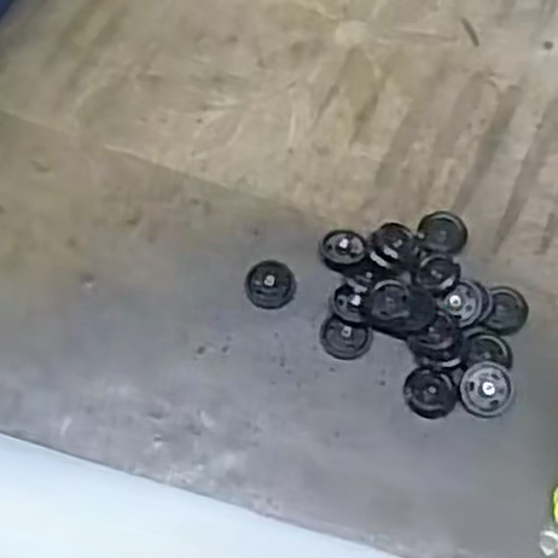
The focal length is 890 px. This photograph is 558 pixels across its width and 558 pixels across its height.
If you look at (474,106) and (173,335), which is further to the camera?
(474,106)

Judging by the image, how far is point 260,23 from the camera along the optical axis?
1.382 feet

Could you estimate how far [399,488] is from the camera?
0.330 meters

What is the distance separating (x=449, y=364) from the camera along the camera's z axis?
34.4cm

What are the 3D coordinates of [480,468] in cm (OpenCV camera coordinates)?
(7.5, 7.1, 33.3)

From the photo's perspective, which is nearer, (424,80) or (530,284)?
(530,284)

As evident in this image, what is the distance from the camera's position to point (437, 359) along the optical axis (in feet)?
1.135

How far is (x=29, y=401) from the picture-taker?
1.124ft

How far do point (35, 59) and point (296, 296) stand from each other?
17.0 cm

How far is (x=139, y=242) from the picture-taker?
0.375 m

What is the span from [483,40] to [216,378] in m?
0.205

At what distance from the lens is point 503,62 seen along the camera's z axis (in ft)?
1.348

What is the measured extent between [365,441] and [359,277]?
67 mm

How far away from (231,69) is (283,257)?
3.97 inches

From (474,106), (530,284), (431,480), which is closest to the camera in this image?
(431,480)

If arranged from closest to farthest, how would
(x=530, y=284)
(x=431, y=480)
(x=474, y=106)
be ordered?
(x=431, y=480), (x=530, y=284), (x=474, y=106)

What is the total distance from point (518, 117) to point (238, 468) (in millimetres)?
200

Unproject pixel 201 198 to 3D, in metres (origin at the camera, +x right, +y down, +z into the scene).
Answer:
(-0.034, -0.035, 0.384)

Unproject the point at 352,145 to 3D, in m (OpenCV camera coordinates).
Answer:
(0.032, -0.059, 0.394)

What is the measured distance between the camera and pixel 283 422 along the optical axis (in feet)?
1.118

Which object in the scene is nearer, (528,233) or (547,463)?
(547,463)

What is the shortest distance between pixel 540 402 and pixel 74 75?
0.817 feet

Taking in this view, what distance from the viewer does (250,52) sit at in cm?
41.5
